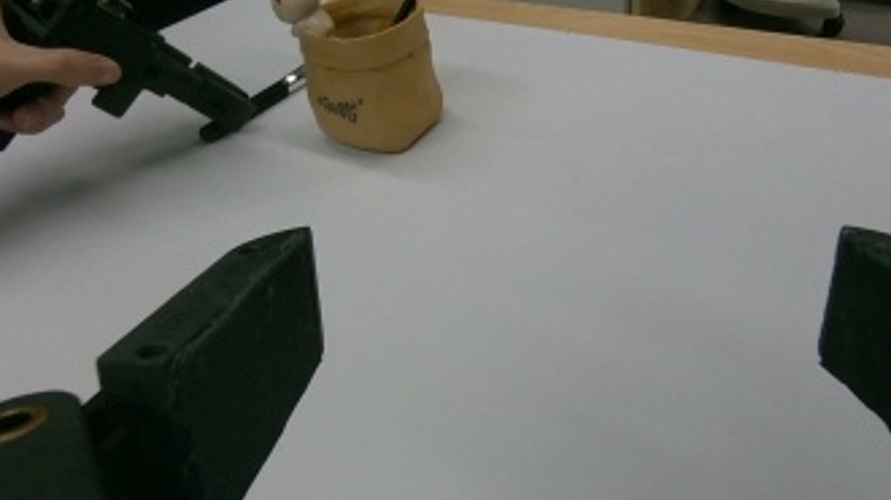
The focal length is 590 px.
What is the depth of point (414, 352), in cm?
24.7
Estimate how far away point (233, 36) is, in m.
0.56
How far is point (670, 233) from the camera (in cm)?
28.7
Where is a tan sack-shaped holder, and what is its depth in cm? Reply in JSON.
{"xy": [373, 85], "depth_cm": 33.7}
